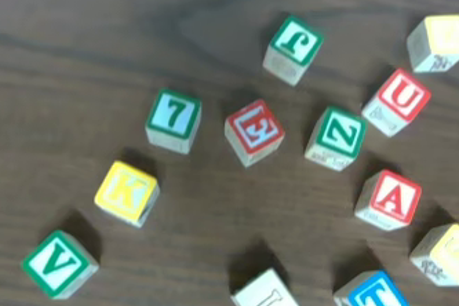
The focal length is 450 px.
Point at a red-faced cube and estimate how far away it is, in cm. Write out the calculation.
Pixel: (400, 98)
Endpoints: (377, 126), (417, 80)
Apparent size = √((417 − 377)² + (126 − 80)²) = 61 px
Real size ≈ 4.1 cm
Distance from the camera = focal length × real size / apparent size = 450 × 4.1 / 61 = 30.2 cm
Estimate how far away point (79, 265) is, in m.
0.270
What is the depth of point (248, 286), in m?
0.275
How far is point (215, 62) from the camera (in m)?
0.339
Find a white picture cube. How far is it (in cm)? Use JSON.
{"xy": [266, 303], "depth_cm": 27.4}
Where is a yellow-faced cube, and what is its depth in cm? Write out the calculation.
Pixel: (128, 193)
Endpoints: (103, 181), (152, 205)
Apparent size = √((152 − 103)² + (205 − 181)²) = 55 px
Real size ≈ 3.4 cm
Distance from the camera = focal length × real size / apparent size = 450 × 3.4 / 55 = 27.8 cm
